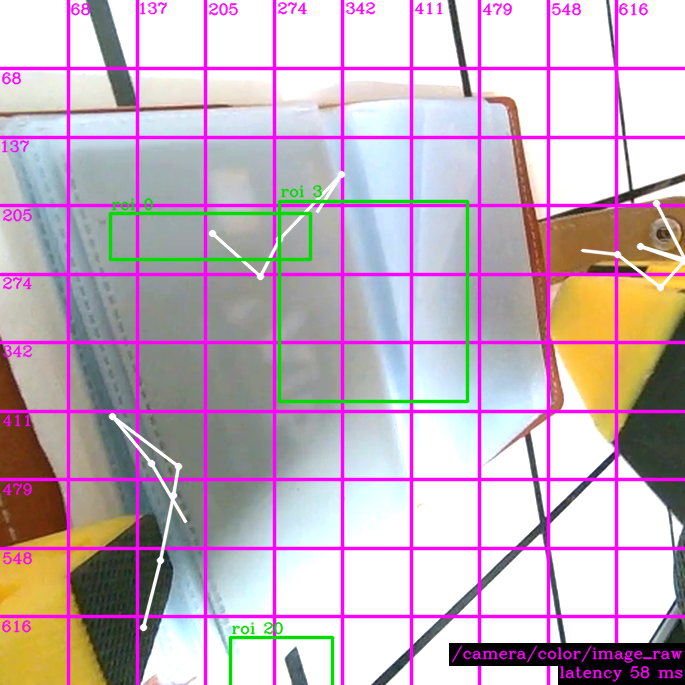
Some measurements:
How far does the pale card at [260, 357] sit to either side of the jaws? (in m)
0.030 m left

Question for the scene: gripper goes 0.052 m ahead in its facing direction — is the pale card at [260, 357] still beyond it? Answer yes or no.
No

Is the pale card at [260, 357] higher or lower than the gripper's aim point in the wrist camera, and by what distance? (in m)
0.019 m up

